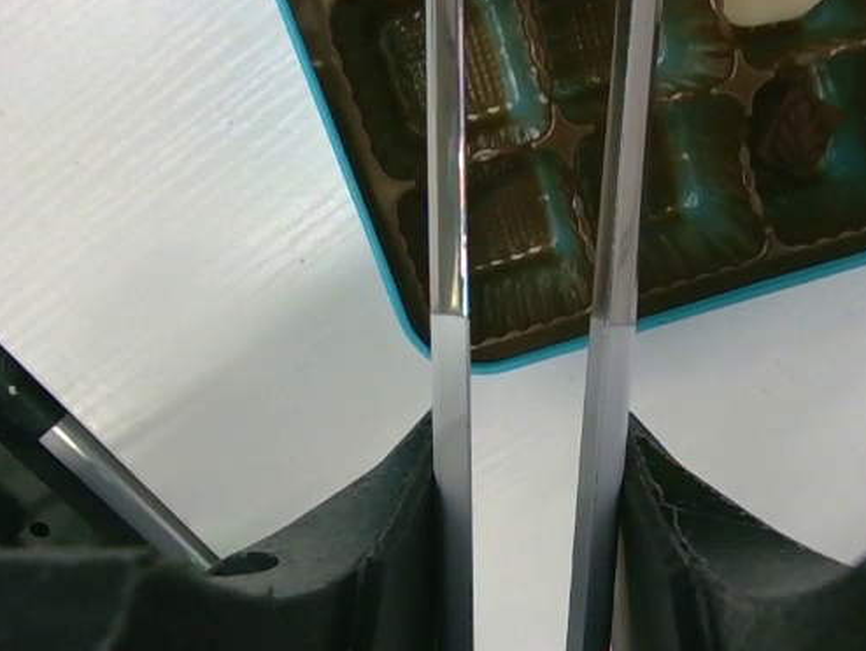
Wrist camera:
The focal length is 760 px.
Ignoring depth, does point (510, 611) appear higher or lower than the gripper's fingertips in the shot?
Lower.
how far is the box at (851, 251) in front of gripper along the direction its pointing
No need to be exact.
5 centimeters.
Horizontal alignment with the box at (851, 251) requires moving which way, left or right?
Right.
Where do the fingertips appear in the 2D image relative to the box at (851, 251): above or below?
Below.
